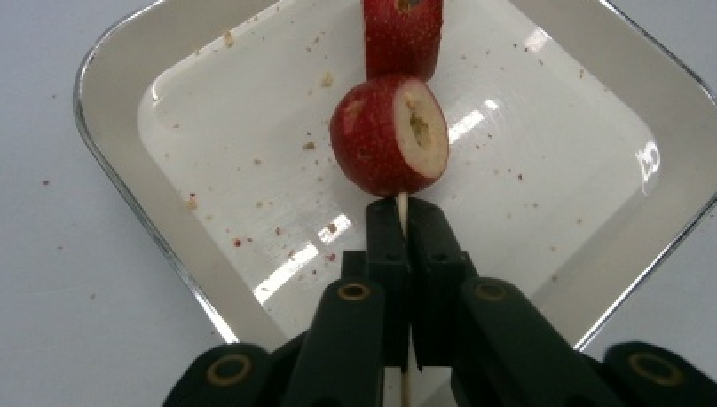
Operator: Say the depth of the red hawthorn fruit seen at column 387, row 134.
Robot: Approx. 0.082 metres
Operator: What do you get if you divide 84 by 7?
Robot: It's 12
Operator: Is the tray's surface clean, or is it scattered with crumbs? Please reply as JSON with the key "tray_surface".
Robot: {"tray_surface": "scattered with crumbs"}
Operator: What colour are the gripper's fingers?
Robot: The gripper's fingers are black.
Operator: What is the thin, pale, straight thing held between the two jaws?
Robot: It is a thin wooden skewer.
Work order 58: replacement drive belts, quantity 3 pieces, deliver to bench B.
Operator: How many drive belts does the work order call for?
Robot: 3 pieces
